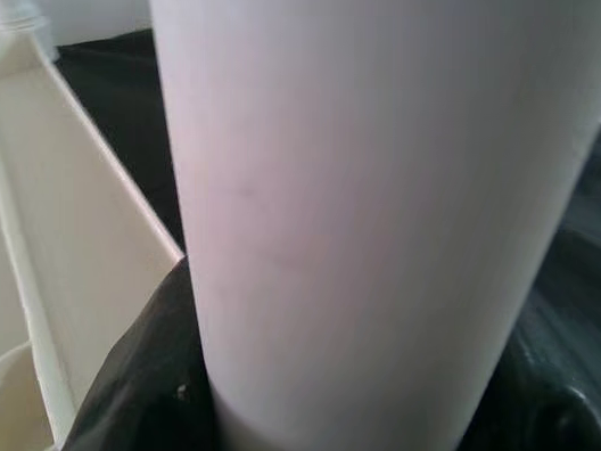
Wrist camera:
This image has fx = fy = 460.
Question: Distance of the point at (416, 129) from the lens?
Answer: 4.3 centimeters

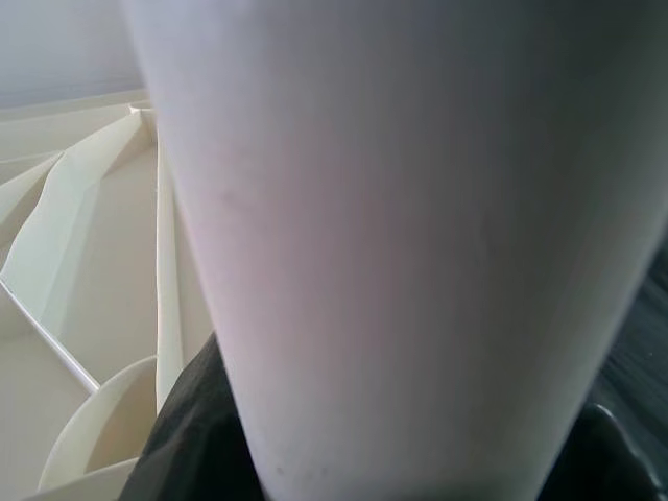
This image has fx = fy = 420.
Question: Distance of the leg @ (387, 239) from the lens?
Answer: 4.6 centimeters

